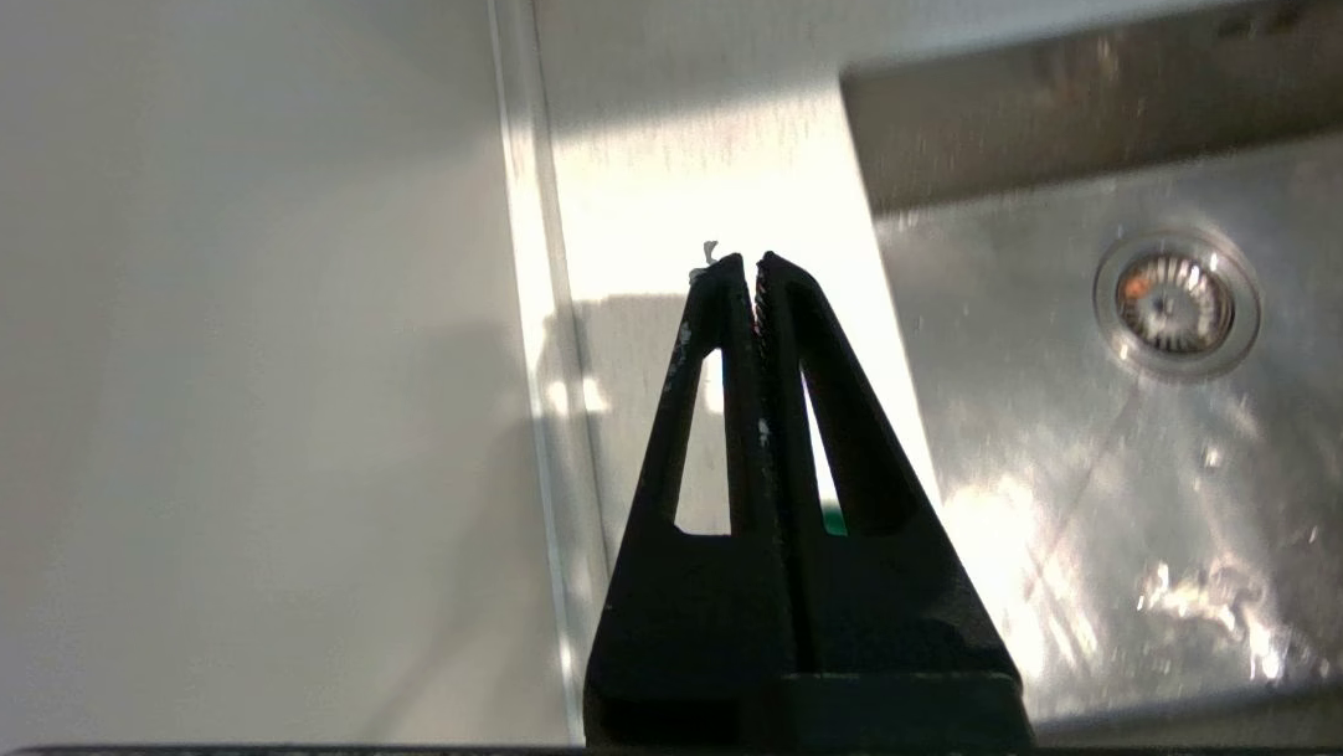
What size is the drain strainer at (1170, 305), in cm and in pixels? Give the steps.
Real size ≈ 11.5 cm
Edge pixels: (1095, 305), (1257, 305)
Size in the image = 1257 − 1095 = 162 px
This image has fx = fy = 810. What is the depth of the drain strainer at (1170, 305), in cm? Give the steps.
Depth = focal length × real size / size in the image = 810 × 11.5 / 162 = 57.5 cm
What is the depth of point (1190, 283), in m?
0.593
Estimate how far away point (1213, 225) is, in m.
0.587
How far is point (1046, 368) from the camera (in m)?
0.589
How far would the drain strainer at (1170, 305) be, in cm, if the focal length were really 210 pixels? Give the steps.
Depth = focal length × real size / size in the image = 210 × 11.5 / 162 = 14.9 cm
